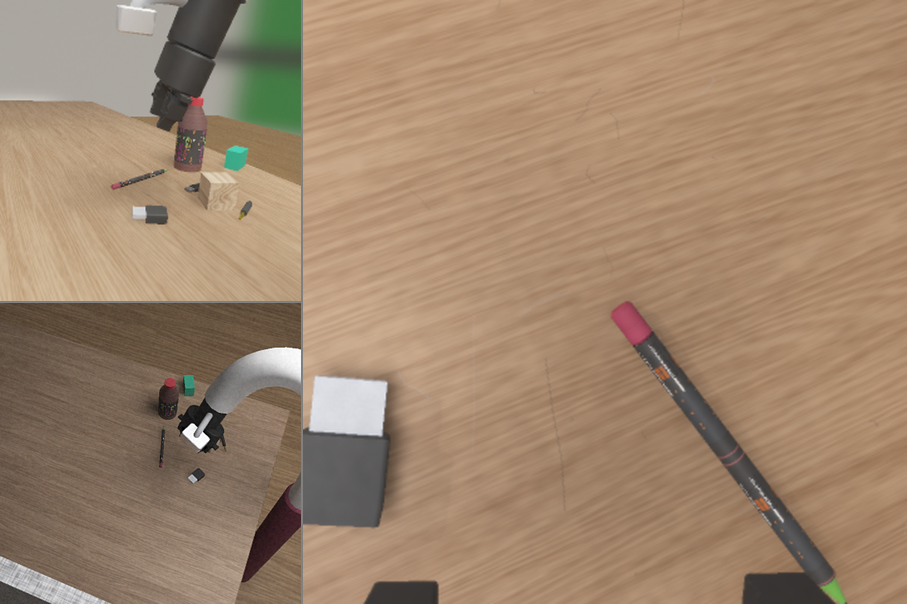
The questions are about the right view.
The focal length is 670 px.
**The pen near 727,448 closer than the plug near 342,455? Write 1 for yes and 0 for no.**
0

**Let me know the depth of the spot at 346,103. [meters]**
0.202 m

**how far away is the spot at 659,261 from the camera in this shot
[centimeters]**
23.2 cm

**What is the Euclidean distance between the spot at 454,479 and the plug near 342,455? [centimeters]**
3.8 cm

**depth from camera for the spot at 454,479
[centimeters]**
20.6 cm

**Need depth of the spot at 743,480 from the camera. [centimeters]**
23.0 cm

